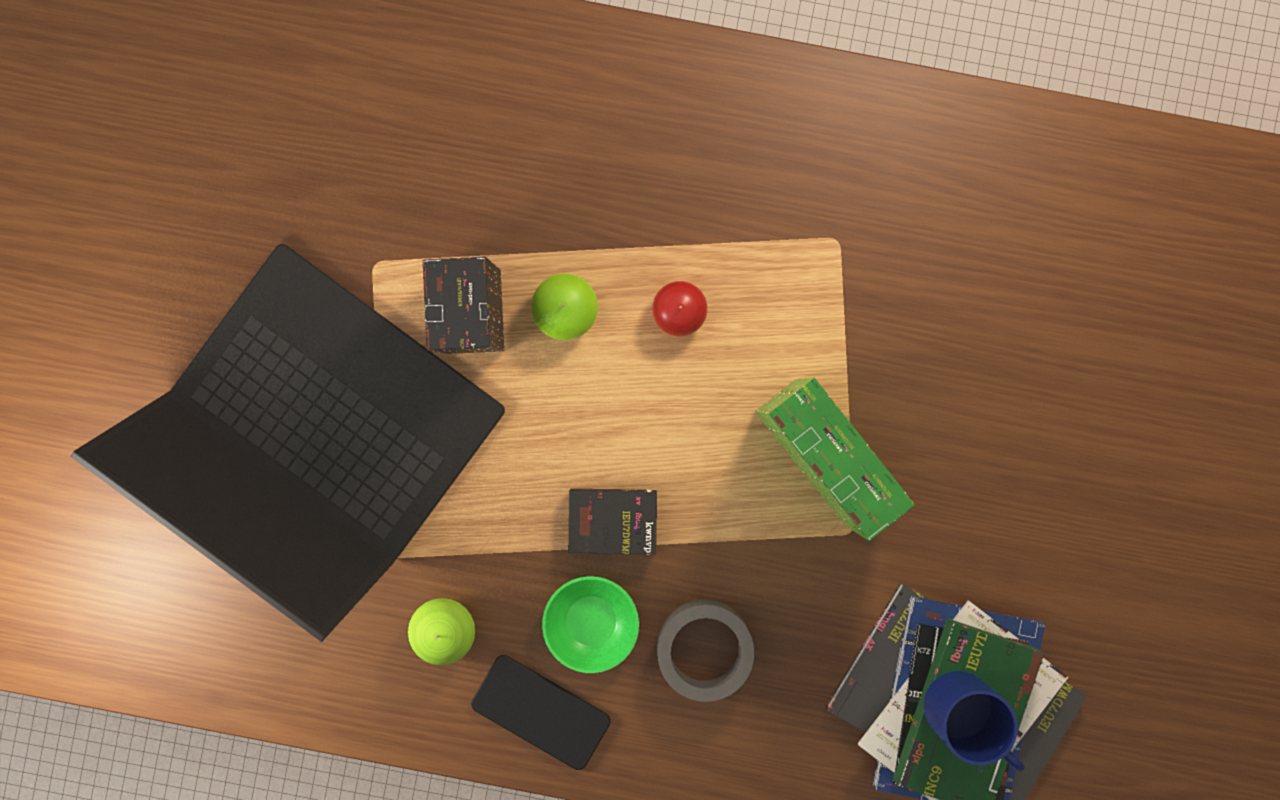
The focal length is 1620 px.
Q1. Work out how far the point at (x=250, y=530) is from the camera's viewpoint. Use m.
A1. about 1.67 meters

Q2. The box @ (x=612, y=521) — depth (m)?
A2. about 1.76 meters

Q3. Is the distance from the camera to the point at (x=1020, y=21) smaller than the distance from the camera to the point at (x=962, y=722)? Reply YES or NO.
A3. NO

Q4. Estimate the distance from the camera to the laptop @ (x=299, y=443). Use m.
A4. about 1.78 meters

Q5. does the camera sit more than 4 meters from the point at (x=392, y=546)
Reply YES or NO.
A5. NO

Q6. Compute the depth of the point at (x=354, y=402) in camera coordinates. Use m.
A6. about 1.78 meters

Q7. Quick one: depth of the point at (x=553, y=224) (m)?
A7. about 1.79 meters

